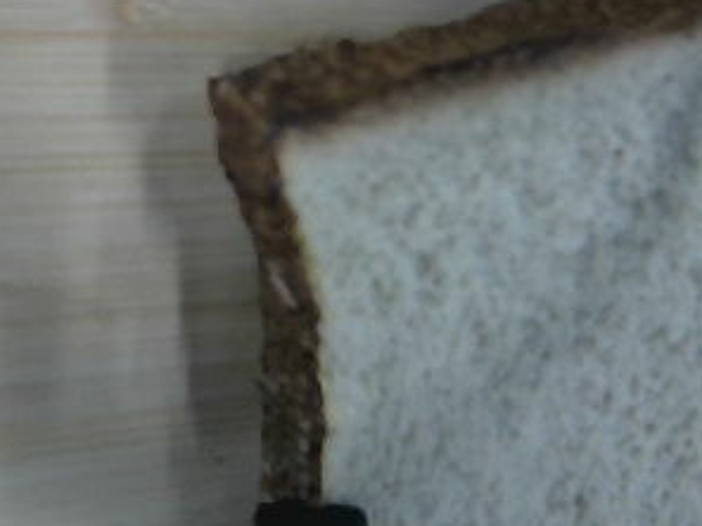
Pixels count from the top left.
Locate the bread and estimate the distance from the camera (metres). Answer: <579, 323>, 0.157 meters
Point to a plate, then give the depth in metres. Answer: no plate visible
